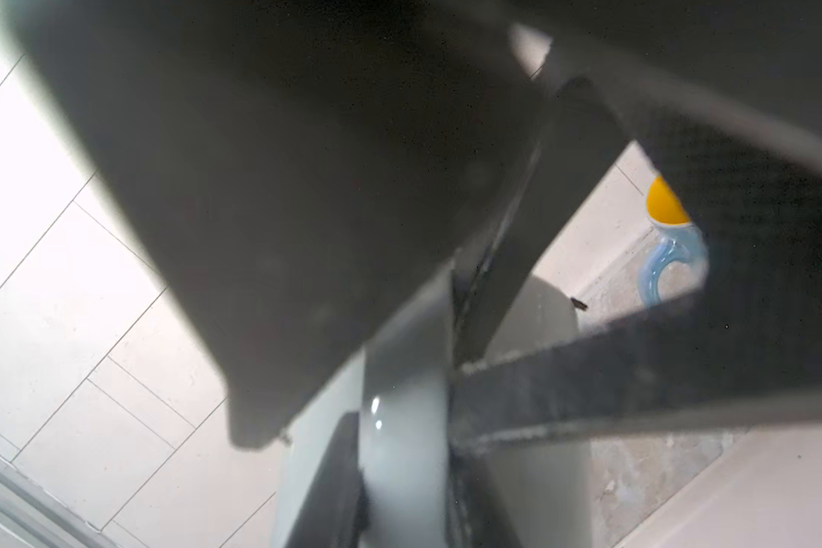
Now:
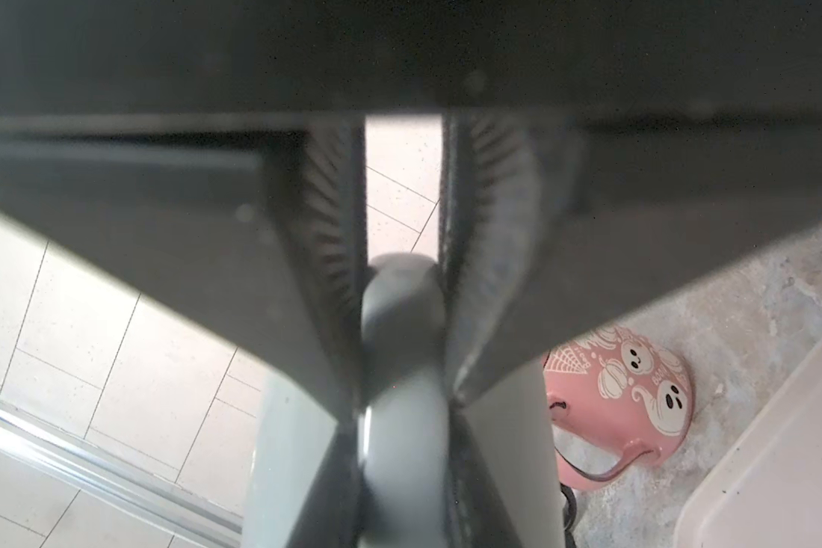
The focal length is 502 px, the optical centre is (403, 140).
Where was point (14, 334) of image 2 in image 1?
out of view
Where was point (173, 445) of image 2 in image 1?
[19, 420]
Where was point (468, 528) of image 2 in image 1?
on the gripper
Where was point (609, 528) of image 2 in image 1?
out of view
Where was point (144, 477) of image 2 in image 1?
out of view
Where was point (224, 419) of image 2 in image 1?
[87, 403]
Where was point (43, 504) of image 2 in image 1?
out of view
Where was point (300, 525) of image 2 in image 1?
on the gripper
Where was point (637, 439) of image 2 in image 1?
hidden
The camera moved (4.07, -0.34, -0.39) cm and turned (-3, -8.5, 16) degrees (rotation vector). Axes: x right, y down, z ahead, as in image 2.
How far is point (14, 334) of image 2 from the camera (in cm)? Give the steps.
In image 1: out of view, so can't triangulate
Depth ≈ 62.9 cm
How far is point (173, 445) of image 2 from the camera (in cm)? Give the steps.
In image 1: (19, 420)
Lens distortion: small, but non-square pixels can throw off triangulation
Depth ≈ 65.8 cm
